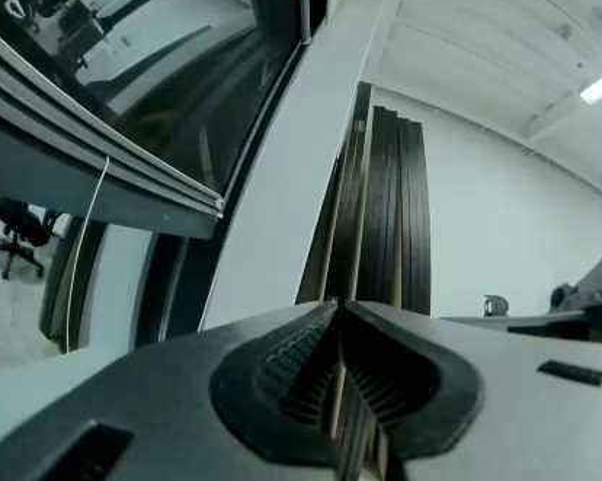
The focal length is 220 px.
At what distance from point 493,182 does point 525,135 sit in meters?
0.862

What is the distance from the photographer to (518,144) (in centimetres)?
176.8

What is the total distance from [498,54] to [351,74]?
5.830 ft

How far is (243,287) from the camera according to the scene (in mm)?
694

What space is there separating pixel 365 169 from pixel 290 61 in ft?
1.803

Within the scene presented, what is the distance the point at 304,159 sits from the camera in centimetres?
71.3

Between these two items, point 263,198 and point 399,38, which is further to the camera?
point 399,38

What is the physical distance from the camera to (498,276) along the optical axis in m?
1.689

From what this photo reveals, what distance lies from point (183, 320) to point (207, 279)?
15.1 cm

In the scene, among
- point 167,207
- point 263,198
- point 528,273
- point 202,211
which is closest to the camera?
point 167,207

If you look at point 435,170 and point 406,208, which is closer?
point 406,208

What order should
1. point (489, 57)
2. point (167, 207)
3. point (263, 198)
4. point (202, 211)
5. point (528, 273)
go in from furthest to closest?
1. point (528, 273)
2. point (489, 57)
3. point (263, 198)
4. point (202, 211)
5. point (167, 207)

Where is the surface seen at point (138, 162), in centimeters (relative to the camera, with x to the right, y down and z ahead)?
(-28.4, -12.0, 32.7)

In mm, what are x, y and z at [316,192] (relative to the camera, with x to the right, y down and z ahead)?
(48, -156, 705)

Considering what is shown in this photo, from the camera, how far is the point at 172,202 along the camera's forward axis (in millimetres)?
454

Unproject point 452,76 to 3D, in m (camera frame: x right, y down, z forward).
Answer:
(1.502, -1.606, 1.457)

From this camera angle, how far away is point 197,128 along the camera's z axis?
47.9 centimetres

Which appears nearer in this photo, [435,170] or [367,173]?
[367,173]

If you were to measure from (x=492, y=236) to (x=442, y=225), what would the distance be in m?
0.625

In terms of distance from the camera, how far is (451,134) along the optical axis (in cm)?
181.4

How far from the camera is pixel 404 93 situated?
1810mm

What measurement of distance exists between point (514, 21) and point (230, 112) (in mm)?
2212

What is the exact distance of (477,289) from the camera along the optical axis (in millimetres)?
1688
